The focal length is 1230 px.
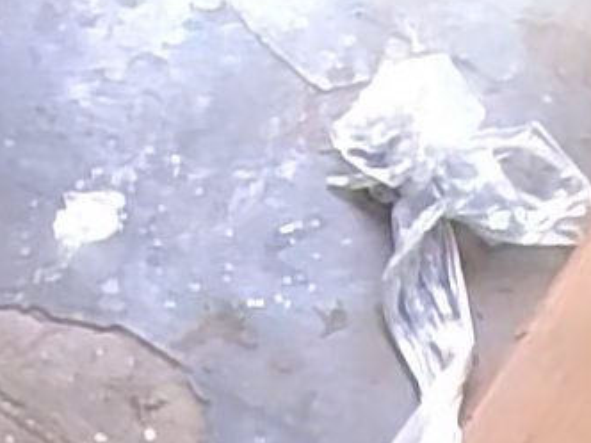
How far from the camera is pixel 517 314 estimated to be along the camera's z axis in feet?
6.444

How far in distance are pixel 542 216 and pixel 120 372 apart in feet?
2.535

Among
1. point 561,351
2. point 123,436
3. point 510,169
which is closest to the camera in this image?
point 123,436

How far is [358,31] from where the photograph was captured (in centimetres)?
254.7

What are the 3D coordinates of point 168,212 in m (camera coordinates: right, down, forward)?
(-0.215, -0.015, 2.058)

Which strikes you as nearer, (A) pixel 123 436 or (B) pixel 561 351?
(A) pixel 123 436

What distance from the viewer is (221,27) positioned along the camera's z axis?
2419 millimetres

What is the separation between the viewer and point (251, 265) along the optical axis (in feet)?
6.556

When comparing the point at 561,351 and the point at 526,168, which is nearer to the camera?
the point at 561,351

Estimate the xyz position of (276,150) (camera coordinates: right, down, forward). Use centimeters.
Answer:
(-3.4, -12.5, 216.7)

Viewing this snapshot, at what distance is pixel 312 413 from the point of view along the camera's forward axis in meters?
1.798

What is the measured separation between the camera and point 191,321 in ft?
6.249

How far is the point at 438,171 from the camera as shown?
2081 millimetres

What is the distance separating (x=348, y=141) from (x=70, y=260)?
0.551m

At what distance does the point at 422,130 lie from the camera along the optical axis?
2.101 metres

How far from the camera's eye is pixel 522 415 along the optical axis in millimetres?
1807

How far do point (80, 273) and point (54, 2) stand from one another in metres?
0.718

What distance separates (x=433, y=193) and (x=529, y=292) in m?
0.230

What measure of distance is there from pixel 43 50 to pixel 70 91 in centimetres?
9.1

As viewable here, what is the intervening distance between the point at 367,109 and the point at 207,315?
0.514 metres

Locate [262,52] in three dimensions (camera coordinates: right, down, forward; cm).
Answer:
(-6.4, -32.3, 234.5)

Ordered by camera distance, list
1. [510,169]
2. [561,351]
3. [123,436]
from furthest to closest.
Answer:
[510,169]
[561,351]
[123,436]
